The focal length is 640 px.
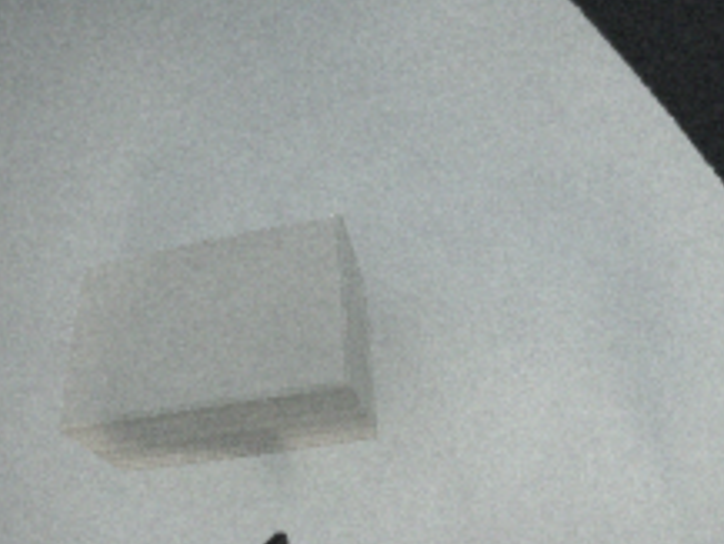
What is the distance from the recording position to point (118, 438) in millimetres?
169

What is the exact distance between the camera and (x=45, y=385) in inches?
8.59

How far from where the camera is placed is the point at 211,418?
0.161 metres

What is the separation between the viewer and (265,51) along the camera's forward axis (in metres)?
0.309

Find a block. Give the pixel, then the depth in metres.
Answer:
[221, 348], 0.163 metres

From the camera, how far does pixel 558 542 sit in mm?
152

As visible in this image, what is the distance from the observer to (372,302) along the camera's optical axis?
20.9cm

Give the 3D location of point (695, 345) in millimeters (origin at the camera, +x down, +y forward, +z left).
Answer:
(22, 176, -103)

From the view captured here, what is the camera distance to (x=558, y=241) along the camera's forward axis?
20.8 cm

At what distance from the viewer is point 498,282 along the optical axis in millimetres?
204

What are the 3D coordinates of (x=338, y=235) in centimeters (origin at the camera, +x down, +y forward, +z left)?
(-1.0, 17.7, 0.7)
